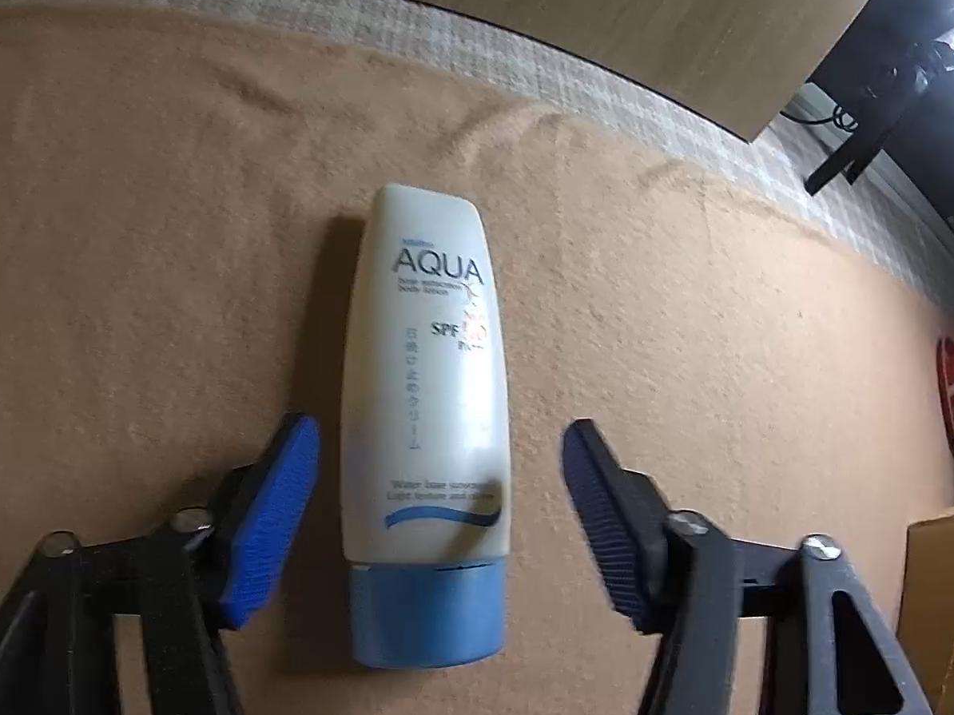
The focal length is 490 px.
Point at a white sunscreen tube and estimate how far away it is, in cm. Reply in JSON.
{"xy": [426, 388], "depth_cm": 12.6}
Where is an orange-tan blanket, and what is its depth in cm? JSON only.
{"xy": [38, 244], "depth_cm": 12.7}
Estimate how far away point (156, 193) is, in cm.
14.8
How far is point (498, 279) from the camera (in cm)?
17.8
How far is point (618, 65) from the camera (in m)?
0.260
